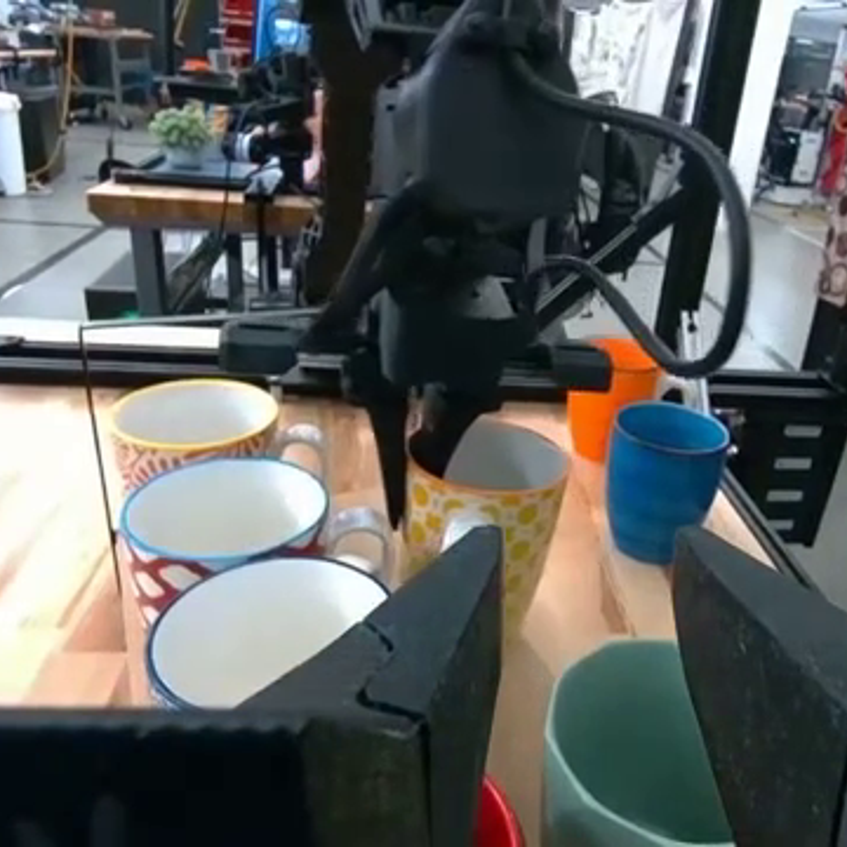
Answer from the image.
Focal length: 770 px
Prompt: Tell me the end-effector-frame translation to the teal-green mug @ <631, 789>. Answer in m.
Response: right by 0.031 m, down by 0.190 m and forward by 0.147 m

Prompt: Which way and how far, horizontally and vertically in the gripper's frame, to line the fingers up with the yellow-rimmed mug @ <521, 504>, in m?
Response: left by 0.015 m and down by 0.103 m

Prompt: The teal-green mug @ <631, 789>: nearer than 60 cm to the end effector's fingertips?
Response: yes

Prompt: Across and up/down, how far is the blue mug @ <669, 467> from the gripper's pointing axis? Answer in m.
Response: right by 0.087 m and down by 0.153 m

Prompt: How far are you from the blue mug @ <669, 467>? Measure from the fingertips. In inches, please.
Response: 17.2 in

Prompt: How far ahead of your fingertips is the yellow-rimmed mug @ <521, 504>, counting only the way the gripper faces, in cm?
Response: 23.5 cm

